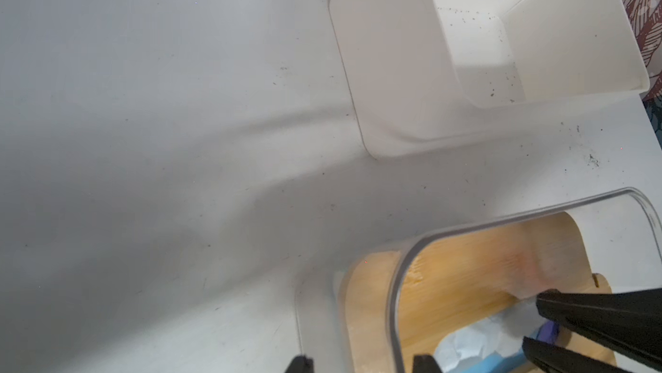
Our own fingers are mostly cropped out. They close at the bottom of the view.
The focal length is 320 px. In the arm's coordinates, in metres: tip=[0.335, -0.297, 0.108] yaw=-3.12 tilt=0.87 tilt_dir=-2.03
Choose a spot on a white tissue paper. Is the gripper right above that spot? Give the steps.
White tissue paper: at (493, 335)
Going straight down, the gripper lands at: (282, 330)
Error right in the picture ~ 0.088 m
Error up in the picture ~ -0.001 m
Picture right, in the arm's axes = (cos(yaw), sin(yaw)) = (cos(-3.12), sin(-3.12)) = (-1.000, -0.022)
Picture up, in the arm's axes = (-sin(yaw), cos(yaw)) = (0.022, -1.000)
Move = error right * picture right + error up * picture up = 0.088 * (-1.000, -0.022) + (-0.001) * (0.022, -1.000) = (-0.088, -0.001) m
Target = tip + move = (0.335, -0.297) + (-0.088, -0.001) = (0.247, -0.298) m
Distance to move = sqrt((-0.088)**2 + (-0.001)**2) = 0.088 m
Lined up (within 0.02 m)? 0.088 >= 0.02, so no
